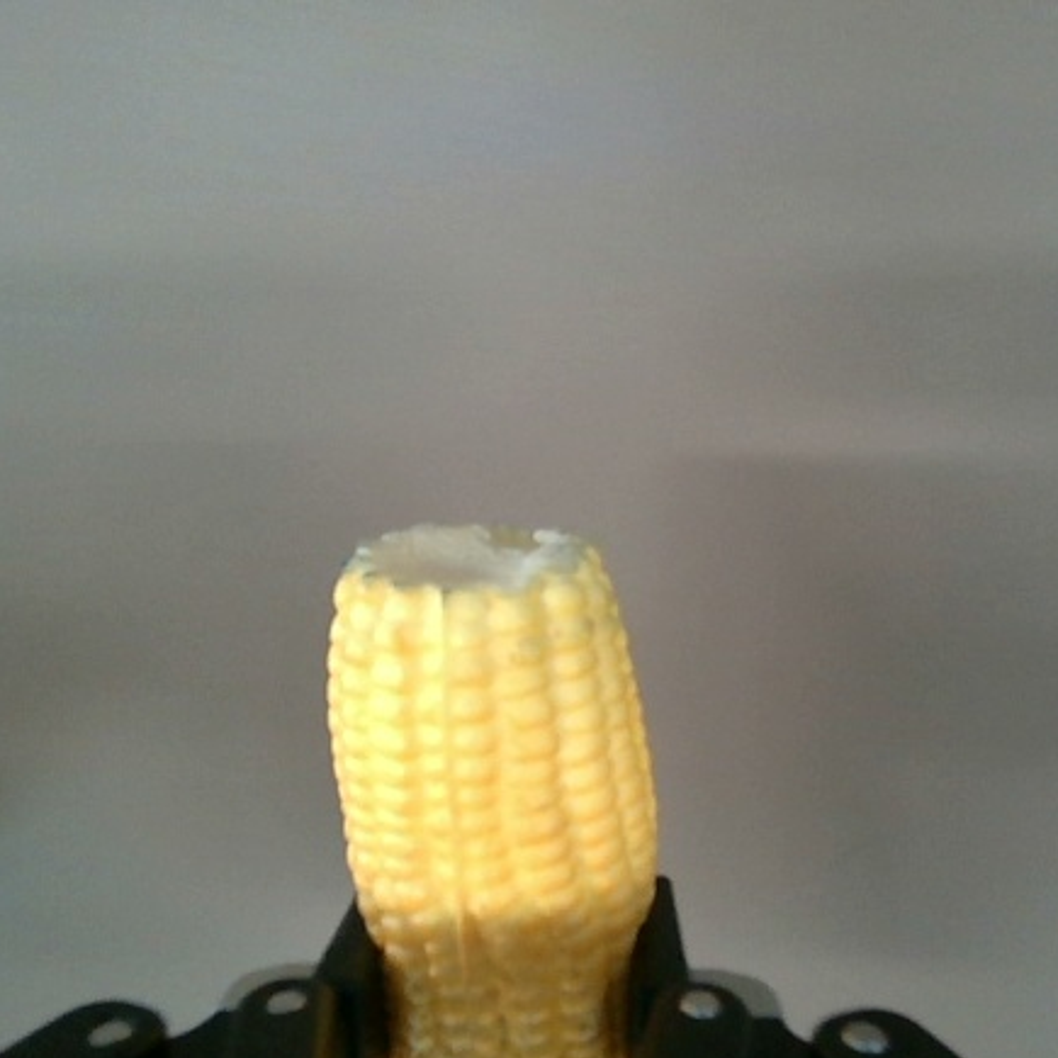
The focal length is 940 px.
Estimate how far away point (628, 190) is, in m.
0.227
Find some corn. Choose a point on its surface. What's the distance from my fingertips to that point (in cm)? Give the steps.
Where the fingertips would meet: at (523, 930), depth ≈ 16.4 cm
Corn: at (490, 747), depth ≈ 11.4 cm
Ahead = object depth - fingertip depth = 11.4 - 16.4 = -5.0 cm
Right of the fingertips ≈ -0.1 cm
Down from the fingertips ≈ -4.0 cm
Distance = sqrt(ahead^2 + right^2 + down^2) = sqrt((-5.0)^2 + (-0.1)^2 + (-4.0)^2) = 6.4 cm
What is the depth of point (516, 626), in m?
0.113
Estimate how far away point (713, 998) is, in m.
0.116
